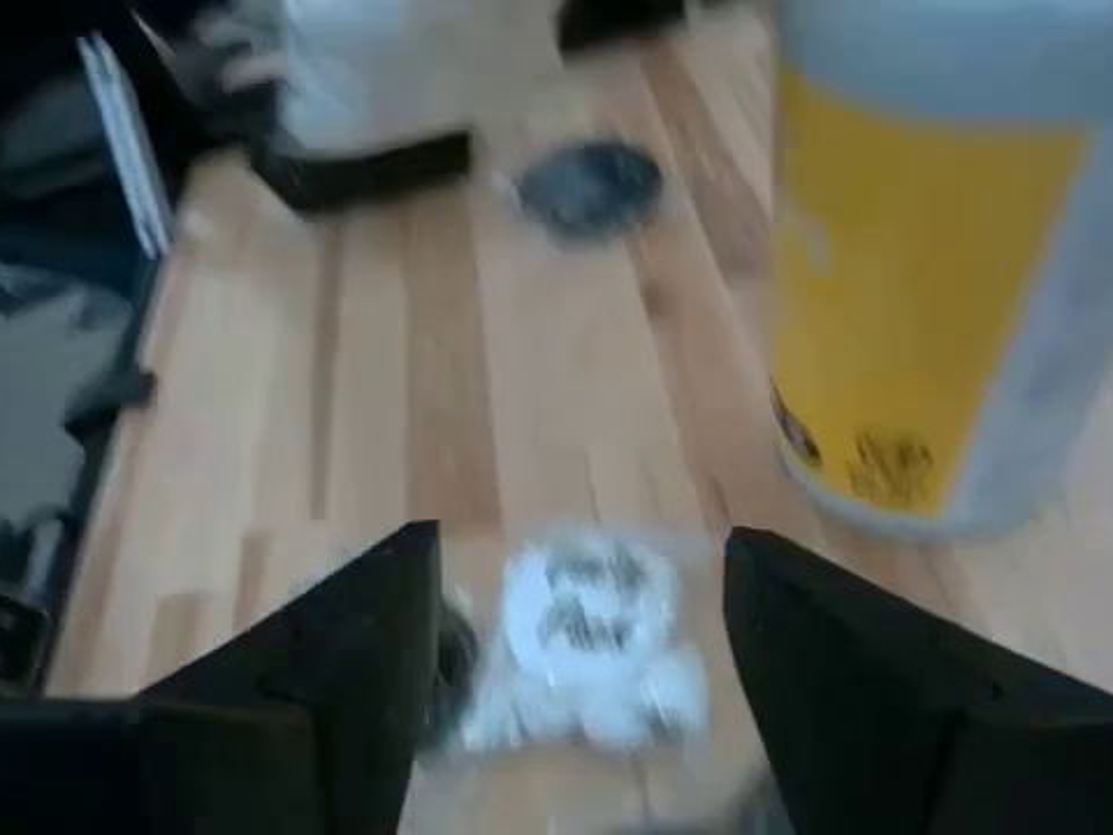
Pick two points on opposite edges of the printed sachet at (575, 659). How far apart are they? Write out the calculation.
Physical size: about 7.7 cm
Endpoints: (575, 735), (577, 533)
Size in pixels = sqrt((577 - 575)^2 + (735 - 533)^2) = 202 px
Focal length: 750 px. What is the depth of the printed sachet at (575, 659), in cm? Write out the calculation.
Depth = focal length * physical size / size in pixels = 750 * 7.7 / 202 = 28.6 cm
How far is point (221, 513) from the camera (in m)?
0.391
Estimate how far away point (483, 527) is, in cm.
34.6
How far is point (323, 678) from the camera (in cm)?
6.1
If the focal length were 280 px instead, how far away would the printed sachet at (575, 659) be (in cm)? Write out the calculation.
Depth = focal length * physical size / size in pixels = 280 * 7.7 / 202 = 10.7 cm
